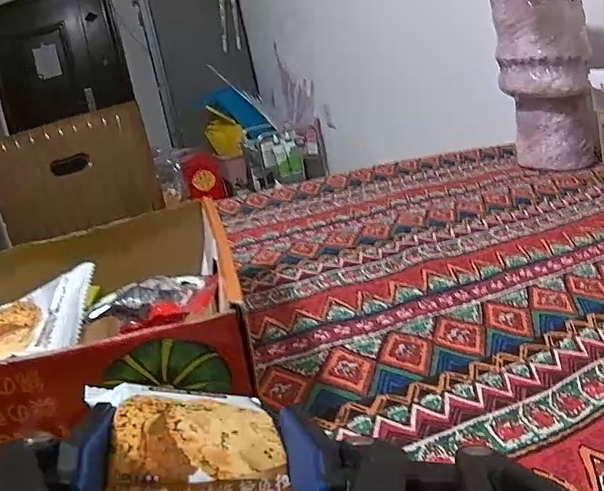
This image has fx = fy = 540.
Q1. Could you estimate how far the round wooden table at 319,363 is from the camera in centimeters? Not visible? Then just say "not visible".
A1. not visible

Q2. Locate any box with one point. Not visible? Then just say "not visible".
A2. 24,404

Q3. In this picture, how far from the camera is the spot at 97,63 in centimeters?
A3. 440.2 centimeters

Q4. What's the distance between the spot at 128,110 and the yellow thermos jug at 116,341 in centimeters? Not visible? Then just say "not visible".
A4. not visible

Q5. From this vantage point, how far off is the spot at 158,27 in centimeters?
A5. 283.4 centimeters

